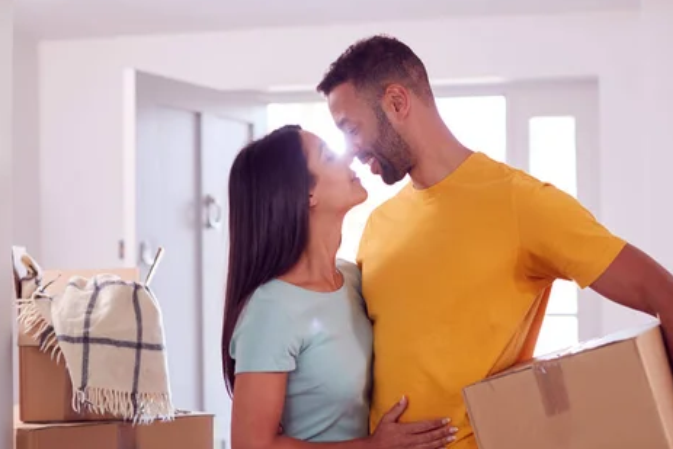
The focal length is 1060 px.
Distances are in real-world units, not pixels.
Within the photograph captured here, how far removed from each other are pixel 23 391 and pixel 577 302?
2.97 metres

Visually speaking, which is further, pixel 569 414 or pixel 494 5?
pixel 494 5

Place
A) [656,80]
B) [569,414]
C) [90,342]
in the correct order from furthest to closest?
[656,80]
[90,342]
[569,414]

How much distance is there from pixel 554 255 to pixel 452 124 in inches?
212

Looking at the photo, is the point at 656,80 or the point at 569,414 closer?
the point at 569,414

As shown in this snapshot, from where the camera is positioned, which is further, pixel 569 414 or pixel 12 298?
pixel 12 298

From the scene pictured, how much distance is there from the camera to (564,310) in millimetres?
4863

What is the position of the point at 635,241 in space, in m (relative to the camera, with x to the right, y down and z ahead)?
(1.26, 0.07, 4.48)

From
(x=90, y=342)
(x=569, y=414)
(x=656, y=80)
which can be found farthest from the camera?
(x=656, y=80)

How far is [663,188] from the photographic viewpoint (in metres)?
4.30

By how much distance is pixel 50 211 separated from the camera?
502cm

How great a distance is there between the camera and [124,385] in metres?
2.26

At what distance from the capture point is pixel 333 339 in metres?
1.68

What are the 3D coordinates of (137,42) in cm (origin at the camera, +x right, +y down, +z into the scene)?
(-94, -86, 501)

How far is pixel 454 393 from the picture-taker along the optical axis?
5.36 ft

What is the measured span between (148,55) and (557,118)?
6.30 ft

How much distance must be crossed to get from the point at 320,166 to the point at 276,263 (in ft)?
0.60

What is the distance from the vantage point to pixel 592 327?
4.72 meters

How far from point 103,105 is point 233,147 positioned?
0.65m

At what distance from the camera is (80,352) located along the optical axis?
87.5 inches

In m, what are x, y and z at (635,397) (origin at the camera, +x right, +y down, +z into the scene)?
(0.39, 0.23, 1.38)

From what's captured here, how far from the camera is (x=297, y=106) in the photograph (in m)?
8.01

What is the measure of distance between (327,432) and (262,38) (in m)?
3.43
